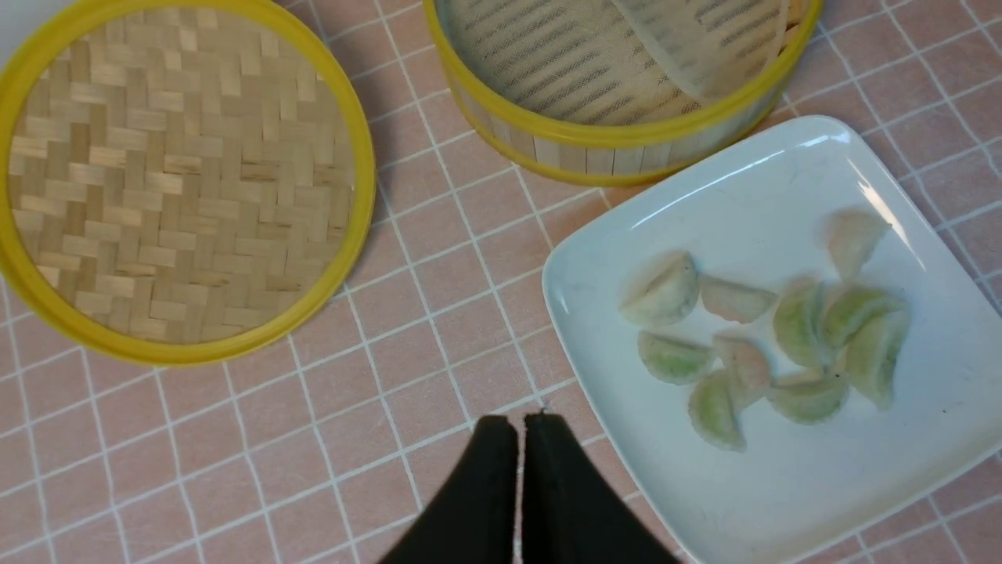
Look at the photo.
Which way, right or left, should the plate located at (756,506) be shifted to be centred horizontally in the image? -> left
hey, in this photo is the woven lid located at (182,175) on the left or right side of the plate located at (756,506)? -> left
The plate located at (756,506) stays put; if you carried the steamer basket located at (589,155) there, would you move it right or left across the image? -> right
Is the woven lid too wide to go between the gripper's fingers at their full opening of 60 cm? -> no
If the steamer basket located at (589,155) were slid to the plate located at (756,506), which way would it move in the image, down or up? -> down
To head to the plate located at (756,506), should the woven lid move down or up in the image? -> down
